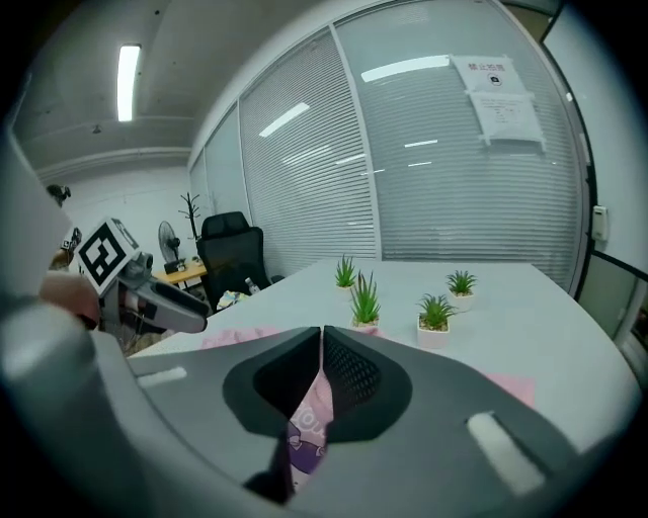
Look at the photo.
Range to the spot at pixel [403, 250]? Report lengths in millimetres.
693 millimetres, roughly.
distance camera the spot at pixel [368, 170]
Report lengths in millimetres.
662 millimetres or so.
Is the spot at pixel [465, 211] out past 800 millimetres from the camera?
no
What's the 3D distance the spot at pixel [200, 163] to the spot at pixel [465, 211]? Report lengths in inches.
Best guess: 122.0 inches.
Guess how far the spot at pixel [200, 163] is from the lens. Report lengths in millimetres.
The camera is 1795 millimetres from the spot at pixel [200, 163].
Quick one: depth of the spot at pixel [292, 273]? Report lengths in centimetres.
It's about 118.0 centimetres away.
